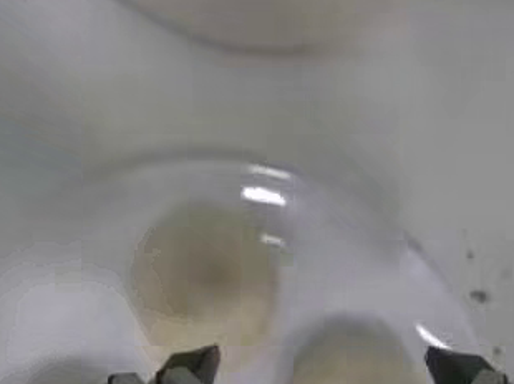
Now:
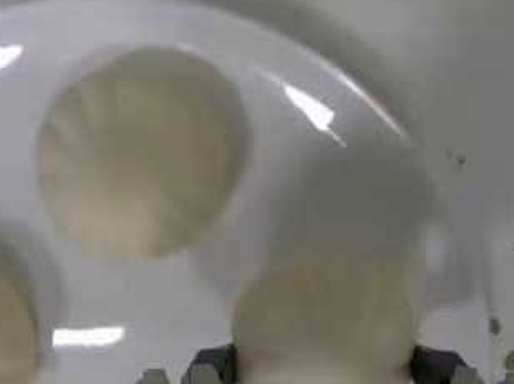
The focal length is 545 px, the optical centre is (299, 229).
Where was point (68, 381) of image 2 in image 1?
out of view
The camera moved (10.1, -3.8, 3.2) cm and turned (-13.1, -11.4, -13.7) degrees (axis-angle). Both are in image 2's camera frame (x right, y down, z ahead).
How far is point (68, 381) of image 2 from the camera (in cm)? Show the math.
Match in image 1: out of view, so can't triangulate
Depth by eye: about 26.8 cm
